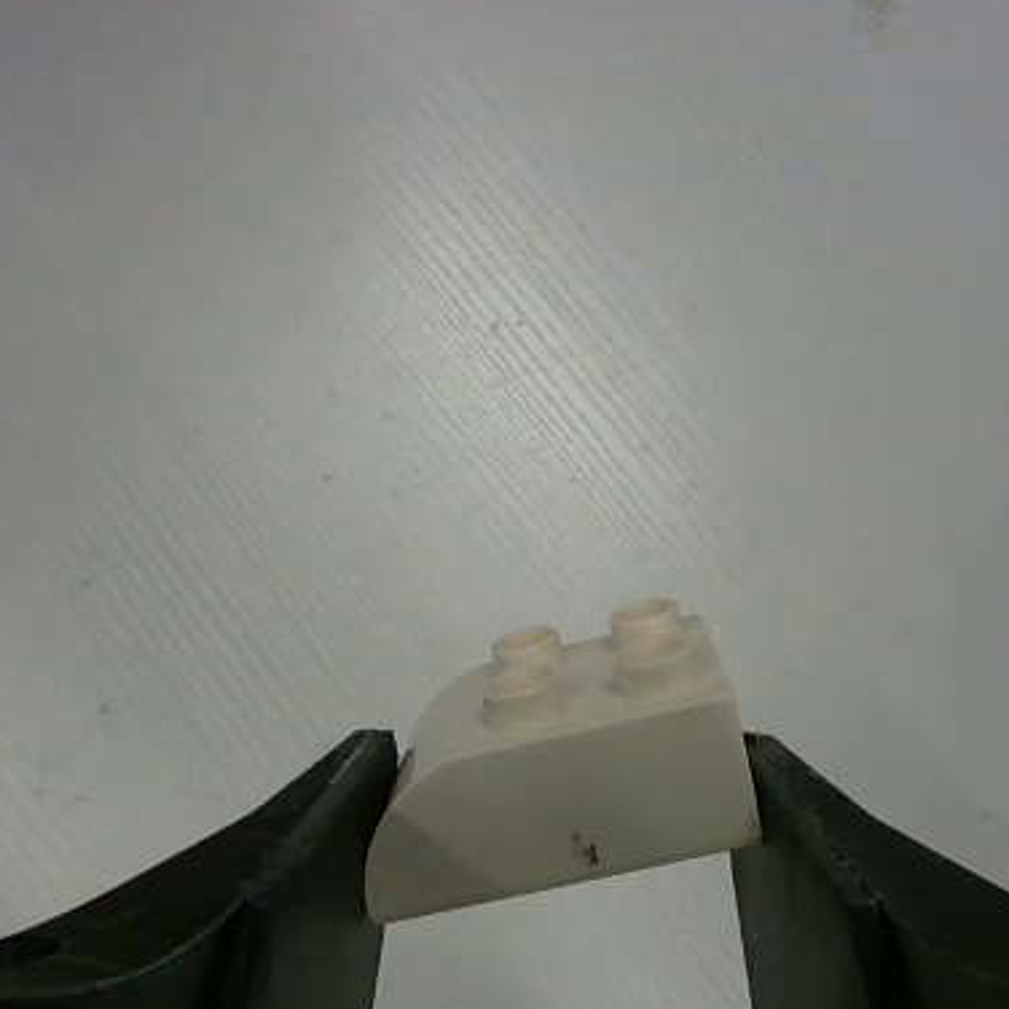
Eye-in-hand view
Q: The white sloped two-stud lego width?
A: 1.6 inches
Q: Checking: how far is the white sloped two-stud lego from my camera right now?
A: 4.7 inches
